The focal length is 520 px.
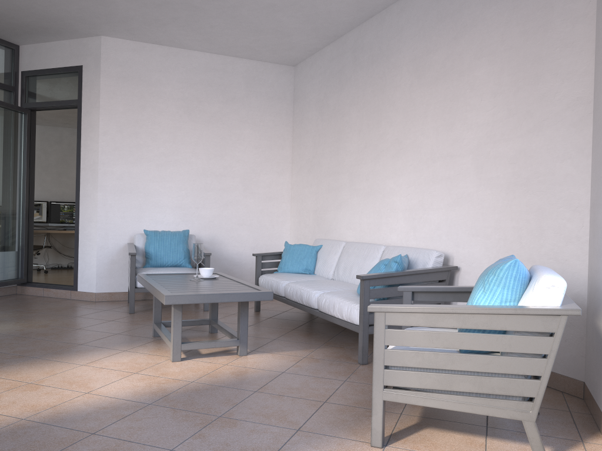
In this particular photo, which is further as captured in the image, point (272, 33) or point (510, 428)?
point (272, 33)

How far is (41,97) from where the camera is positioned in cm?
599

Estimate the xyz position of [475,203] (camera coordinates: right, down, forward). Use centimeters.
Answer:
(123, -15, 366)

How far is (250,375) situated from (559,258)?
1956mm

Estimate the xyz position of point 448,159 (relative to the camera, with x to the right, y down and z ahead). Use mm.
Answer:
(1114, -498, 3928)

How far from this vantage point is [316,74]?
6.03 metres

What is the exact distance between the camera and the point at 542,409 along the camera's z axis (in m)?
2.72

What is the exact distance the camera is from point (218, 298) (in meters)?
3.30

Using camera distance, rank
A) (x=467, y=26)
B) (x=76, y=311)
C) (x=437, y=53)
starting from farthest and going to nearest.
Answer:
(x=76, y=311)
(x=437, y=53)
(x=467, y=26)

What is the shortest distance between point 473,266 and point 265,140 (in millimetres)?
3519

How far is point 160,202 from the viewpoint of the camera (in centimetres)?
596

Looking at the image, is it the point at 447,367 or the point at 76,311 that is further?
the point at 76,311

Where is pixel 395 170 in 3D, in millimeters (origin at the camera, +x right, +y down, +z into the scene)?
(829, -480, 4552)

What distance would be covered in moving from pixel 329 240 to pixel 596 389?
301 centimetres

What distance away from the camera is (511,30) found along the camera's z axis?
134 inches

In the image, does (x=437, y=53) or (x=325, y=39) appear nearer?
(x=437, y=53)

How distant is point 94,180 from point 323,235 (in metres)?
2.58

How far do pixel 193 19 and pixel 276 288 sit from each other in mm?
2757

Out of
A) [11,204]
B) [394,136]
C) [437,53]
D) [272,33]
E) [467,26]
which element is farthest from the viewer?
[11,204]

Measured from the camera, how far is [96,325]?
4.50 metres

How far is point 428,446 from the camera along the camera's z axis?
87.8 inches

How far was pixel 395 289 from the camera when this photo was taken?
3.56 meters

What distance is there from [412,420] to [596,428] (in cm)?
86
